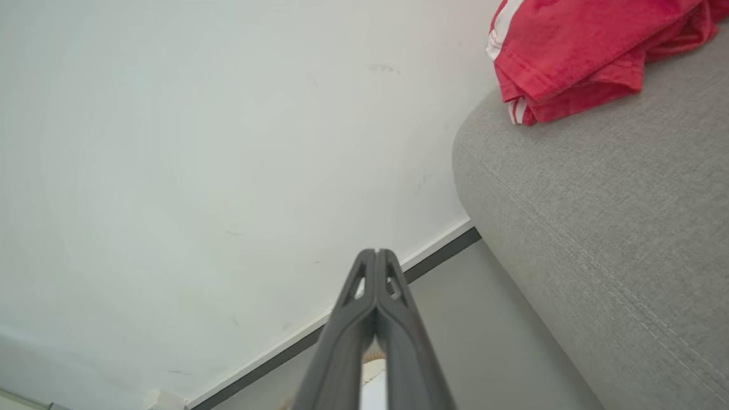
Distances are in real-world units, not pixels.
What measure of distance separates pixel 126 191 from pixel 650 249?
0.745 metres

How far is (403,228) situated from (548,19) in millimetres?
484

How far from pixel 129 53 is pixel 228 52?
14.5 centimetres

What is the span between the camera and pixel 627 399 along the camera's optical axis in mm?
172

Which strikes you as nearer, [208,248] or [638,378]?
[638,378]

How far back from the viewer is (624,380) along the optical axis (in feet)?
0.563

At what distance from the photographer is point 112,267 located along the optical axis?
0.662 meters

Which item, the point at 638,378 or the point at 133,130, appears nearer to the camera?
the point at 638,378

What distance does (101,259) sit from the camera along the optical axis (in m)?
0.650

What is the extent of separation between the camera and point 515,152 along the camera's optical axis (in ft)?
1.019

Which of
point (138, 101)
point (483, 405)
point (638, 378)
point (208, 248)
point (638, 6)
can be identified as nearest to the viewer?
point (638, 378)

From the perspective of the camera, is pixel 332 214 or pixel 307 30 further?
pixel 332 214

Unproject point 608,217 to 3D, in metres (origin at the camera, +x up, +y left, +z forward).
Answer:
(-0.008, -0.166, 0.199)

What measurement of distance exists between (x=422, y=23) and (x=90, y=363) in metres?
1.125

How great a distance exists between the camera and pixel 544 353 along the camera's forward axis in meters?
0.456

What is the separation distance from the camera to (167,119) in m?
0.542

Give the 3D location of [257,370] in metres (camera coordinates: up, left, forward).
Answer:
(-0.478, 0.313, 0.852)

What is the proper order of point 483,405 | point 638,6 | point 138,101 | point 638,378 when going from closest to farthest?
1. point 638,378
2. point 638,6
3. point 483,405
4. point 138,101

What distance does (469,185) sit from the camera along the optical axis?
0.395 metres

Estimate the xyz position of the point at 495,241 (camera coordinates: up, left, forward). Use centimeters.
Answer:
(-4.3, -15.5, 35.7)

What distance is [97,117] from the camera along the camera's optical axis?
0.528 metres

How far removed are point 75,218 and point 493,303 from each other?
2.725 feet

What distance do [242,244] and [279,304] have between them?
19.2 centimetres
